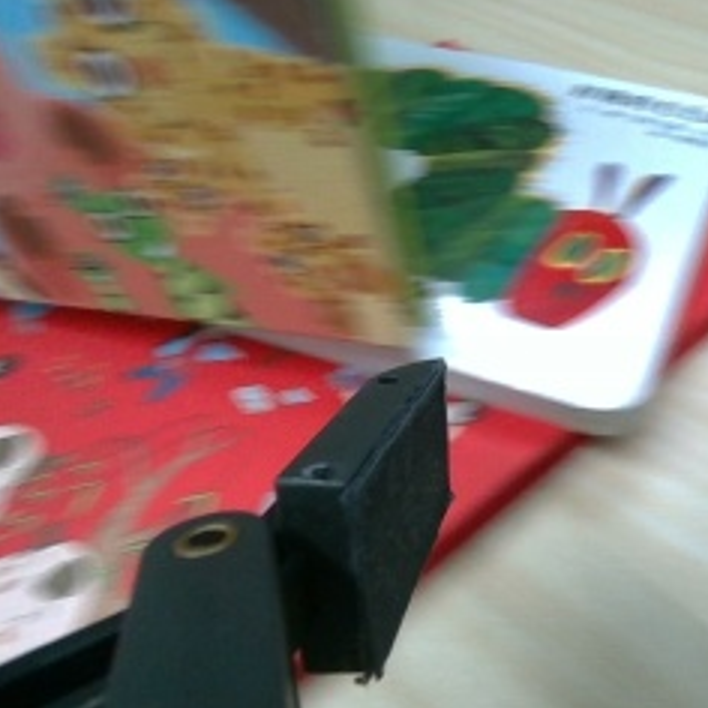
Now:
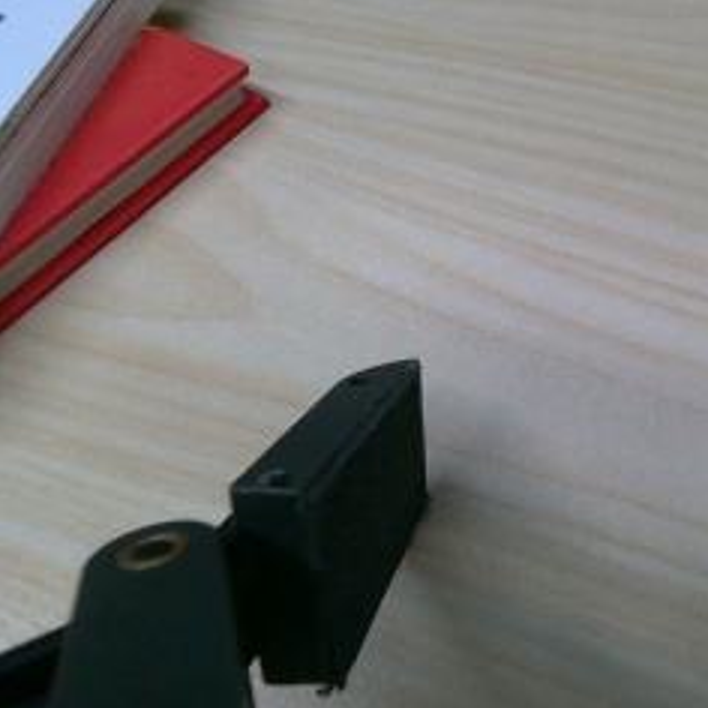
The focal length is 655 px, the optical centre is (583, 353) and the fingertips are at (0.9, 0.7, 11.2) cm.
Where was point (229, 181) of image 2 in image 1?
out of view
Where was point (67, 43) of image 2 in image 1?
[704, 204]
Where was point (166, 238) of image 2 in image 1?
out of view
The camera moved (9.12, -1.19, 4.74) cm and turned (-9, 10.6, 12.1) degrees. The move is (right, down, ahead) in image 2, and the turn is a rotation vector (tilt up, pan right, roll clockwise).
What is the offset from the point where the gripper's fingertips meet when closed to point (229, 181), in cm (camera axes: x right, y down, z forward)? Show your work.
Same point in image 1: out of view, so can't triangulate
Depth ≈ 13.8 cm
Right of the camera = (x - centre x) × depth / focal length = (229 - 583) × 13.8 / 655 = -7.5 cm
Down from the camera = (y - centre y) × depth / focal length = (181 - 353) × 13.8 / 655 = -3.6 cm
From the fingertips = (right, down, depth) - fingertips = (-7.5, -3.6, 13.8) - (0.9, 0.7, 11.2) = (-8.4, -4.3, 2.6) cm
Between the fingers? no
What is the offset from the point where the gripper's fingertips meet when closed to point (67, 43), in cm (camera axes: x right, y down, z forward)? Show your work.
Same point in image 1: (704, 204)
Lens distortion: small
Corrected for the turn = (704, 204) rotated by (9, -10.6, -12.1) degrees = (539, 84)
Parallax in x = 539 - 67 = 472 px
Pixels from centre = 539 - 583 = -44 px
Depth = (focal length × move right - pixels from centre × move ahead) / parallax = (655 × 9.12 - (-44) × 4.74) / 472 = (5973.6 - (-208.56)) / 472 = 6182.16 / 472 = 13.1 cm
Right of the camera = (x - centre x) × depth / focal length = (67 - 583) × 13.1 / 655 = -10.3 cm
Down from the camera = (y - centre y) × depth / focal length = (43 - 353) × 13.1 / 655 = -6.2 cm
From the fingertips = (right, down, depth) - fingertips = (-10.3, -6.2, 13.1) - (0.9, 0.7, 11.2) = (-11.2, -6.9, 1.9) cm
Between the fingers? no
